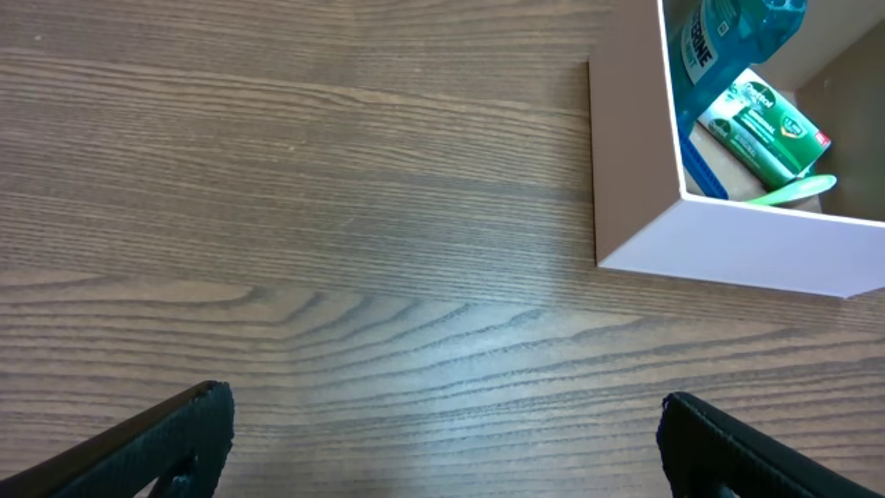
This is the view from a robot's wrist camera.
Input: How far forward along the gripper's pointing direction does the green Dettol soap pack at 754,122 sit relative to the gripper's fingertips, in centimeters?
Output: The approach-axis offset between the TCP and the green Dettol soap pack at 754,122 is 26.7 centimeters.
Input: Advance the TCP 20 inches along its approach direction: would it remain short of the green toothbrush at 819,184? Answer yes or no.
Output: no
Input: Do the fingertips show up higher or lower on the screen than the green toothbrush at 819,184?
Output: The fingertips are lower in the photo.
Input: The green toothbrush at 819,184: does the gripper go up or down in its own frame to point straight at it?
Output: In the gripper's frame, the vertical direction toward the green toothbrush at 819,184 is down.
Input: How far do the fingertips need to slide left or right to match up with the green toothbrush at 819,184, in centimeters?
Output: The left/right gap between the gripper fingers and the green toothbrush at 819,184 measures 27.1 centimeters right.
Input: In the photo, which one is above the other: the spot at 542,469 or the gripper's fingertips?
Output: The gripper's fingertips appear above the spot at 542,469 in the photo.
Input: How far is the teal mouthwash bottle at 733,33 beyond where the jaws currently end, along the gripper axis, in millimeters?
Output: Moving straight along its axis, the tool tip reaches the level of the teal mouthwash bottle at 733,33 after 199 millimeters.
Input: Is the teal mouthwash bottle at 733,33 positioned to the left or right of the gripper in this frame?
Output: Relative to my fingers, the teal mouthwash bottle at 733,33 is on my right.
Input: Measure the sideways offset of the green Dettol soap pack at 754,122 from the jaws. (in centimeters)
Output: The left-right offset of the green Dettol soap pack at 754,122 with respect to the end effector is 23.0 centimeters right.
